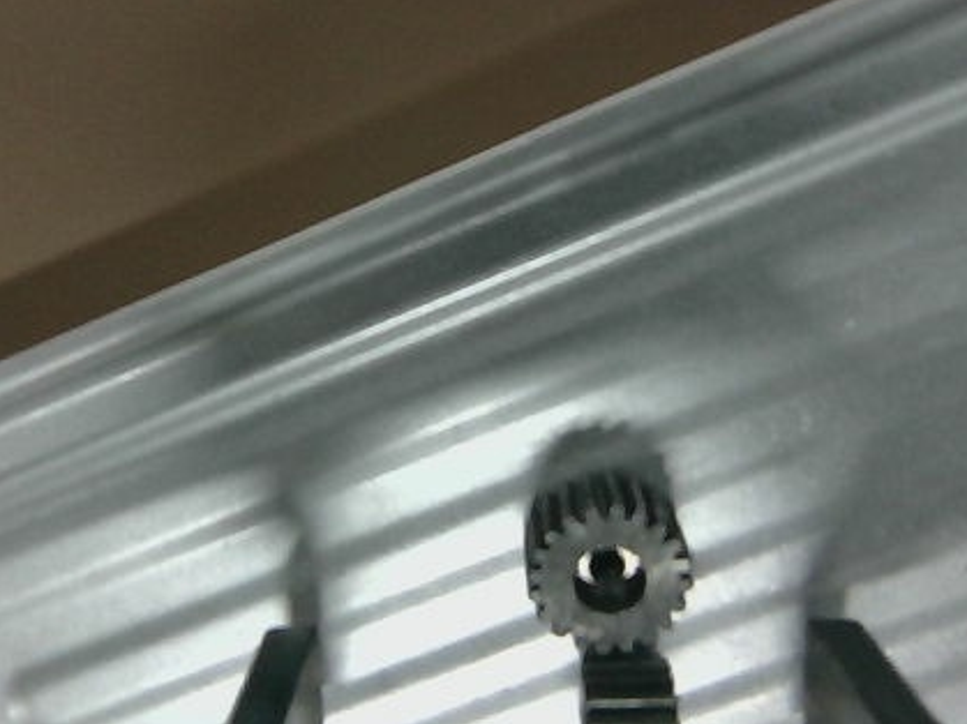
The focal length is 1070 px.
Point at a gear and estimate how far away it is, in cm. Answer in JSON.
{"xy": [605, 545], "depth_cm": 13.5}
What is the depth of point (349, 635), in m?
0.152
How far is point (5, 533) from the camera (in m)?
0.151
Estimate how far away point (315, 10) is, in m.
0.136
